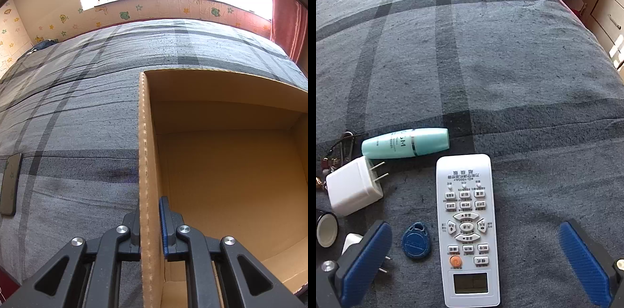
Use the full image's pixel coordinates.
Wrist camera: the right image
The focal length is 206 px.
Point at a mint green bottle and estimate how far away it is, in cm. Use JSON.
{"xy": [406, 142], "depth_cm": 17.7}
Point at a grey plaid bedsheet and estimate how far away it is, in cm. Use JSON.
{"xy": [498, 72], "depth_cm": 22.9}
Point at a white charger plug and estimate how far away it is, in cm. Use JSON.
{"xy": [354, 186], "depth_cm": 16.0}
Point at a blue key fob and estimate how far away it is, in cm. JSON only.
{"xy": [416, 242], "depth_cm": 16.4}
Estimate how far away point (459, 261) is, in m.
0.153
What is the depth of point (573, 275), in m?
0.155
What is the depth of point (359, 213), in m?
0.173
